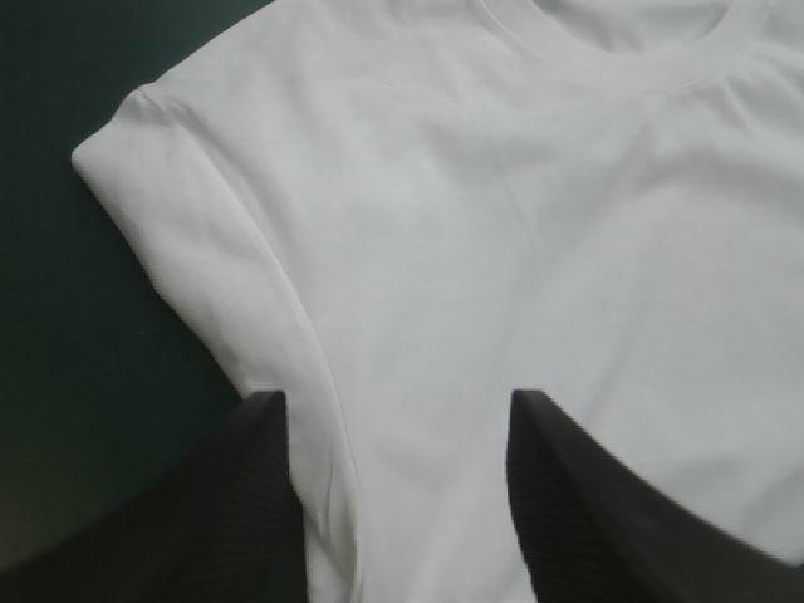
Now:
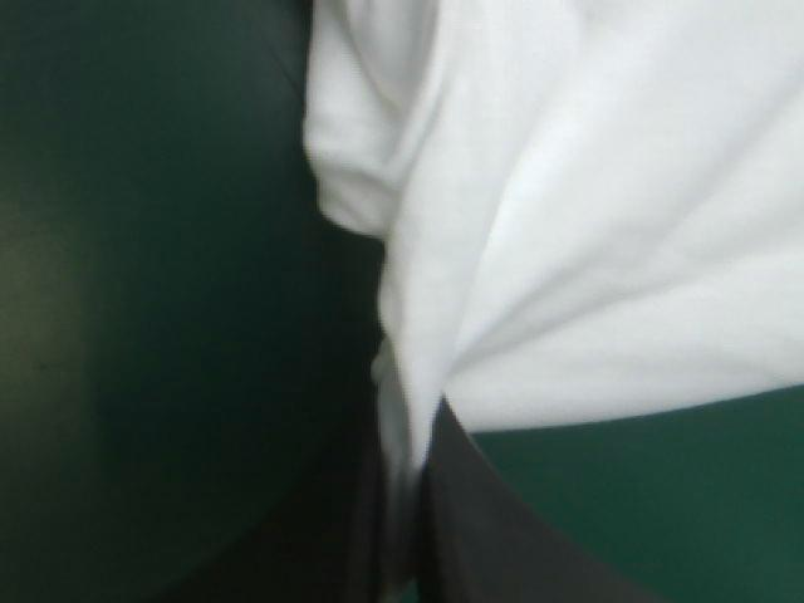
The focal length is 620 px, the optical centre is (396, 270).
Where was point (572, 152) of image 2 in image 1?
[440, 557]
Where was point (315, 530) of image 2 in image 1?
on the gripper
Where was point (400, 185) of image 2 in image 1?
out of view
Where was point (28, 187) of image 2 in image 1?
out of view
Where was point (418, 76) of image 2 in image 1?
[352, 567]
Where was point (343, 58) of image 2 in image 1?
[320, 554]
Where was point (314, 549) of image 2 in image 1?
on the gripper
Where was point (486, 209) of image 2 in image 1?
out of view
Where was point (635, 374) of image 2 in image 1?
out of view
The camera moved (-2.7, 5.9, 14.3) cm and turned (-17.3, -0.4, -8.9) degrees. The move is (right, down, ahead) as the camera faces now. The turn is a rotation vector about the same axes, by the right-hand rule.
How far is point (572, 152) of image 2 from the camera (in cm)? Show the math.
In image 1: (440, 557)
Lens distortion: small
With the camera's turn undone = (440, 557) rotated by (17.3, 0.4, 8.9) degrees = (413, 356)
Shift in y = 356 - 152 = 204 px
Pixels from centre = 356 - 270 = 86 px
Depth = (focal length × move down - pixels from centre × move ahead) / shift = (620 × 5.9 - 86 × 14.3) / 204 = (3658 - 1229.8) / 204 = 2428.2 / 204 = 11.9 cm
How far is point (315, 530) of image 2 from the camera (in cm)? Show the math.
In image 1: it moves with the camera, so can't triangulate
Depth by eye ≈ 7.2 cm
